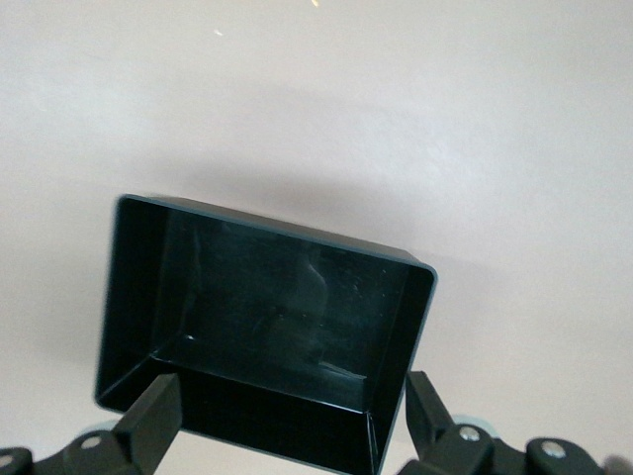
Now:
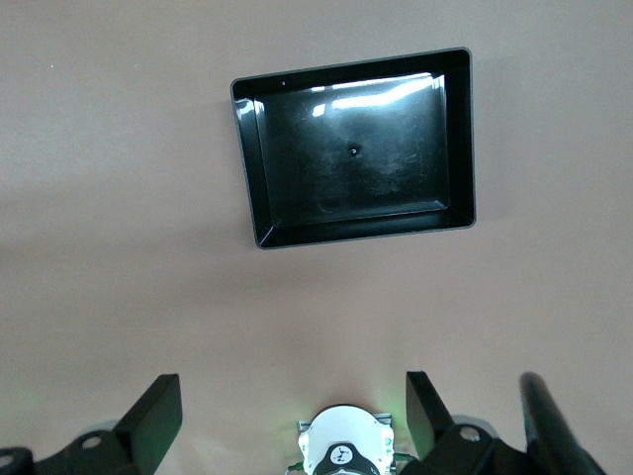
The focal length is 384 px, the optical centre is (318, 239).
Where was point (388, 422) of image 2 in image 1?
out of view
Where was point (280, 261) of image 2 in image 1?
hidden
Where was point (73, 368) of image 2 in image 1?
out of view
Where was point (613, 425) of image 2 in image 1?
out of view
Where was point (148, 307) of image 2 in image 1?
out of view
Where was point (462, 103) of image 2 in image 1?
[413, 320]
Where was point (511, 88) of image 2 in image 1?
[487, 310]
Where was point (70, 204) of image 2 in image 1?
out of view
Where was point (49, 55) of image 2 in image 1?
out of view
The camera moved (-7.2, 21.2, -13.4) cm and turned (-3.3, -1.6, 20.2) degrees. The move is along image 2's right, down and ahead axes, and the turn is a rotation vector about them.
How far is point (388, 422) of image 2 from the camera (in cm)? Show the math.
Same point in image 1: out of view, so can't triangulate
Estimated depth ≈ 74.7 cm
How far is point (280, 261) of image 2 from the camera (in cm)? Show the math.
Same point in image 1: hidden, so can't triangulate
Estimated depth ≈ 67.1 cm
